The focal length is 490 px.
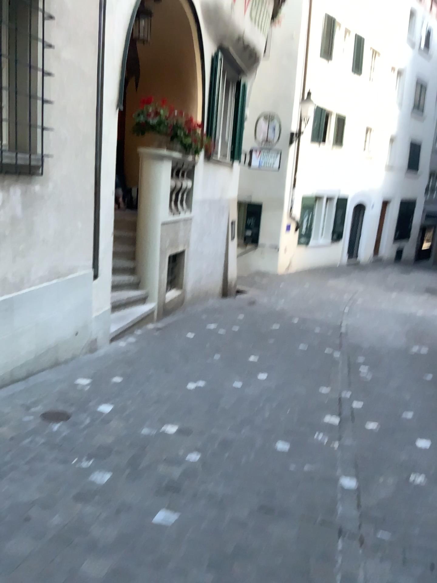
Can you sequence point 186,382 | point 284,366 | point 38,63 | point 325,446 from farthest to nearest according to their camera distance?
point 284,366, point 186,382, point 38,63, point 325,446

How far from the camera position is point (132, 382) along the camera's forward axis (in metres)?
3.91

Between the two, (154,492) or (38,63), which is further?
(38,63)

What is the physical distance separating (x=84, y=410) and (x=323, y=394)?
2096 millimetres

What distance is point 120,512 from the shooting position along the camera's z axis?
215 centimetres

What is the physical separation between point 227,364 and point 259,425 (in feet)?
4.80

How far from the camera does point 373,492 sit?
8.62 feet

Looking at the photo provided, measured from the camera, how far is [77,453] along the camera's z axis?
103 inches

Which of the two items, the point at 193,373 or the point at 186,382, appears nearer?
the point at 186,382

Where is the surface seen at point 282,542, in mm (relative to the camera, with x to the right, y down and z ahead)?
(278, 1104, 2092)

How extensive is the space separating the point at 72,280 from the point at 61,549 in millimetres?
2665

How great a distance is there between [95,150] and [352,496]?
3.44 meters

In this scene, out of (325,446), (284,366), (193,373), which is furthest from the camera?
(284,366)

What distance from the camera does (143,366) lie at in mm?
4391

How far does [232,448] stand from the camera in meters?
2.95

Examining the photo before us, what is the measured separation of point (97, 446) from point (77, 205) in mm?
2208

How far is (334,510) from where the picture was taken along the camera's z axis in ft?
7.88

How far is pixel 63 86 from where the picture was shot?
3764mm

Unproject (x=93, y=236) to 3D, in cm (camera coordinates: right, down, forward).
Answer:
(-115, -45, 452)

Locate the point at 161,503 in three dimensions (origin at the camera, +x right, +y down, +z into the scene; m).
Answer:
(-0.26, 1.01, 2.26)

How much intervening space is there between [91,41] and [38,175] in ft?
4.25

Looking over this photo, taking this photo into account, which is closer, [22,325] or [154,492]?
[154,492]

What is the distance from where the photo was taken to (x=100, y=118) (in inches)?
172
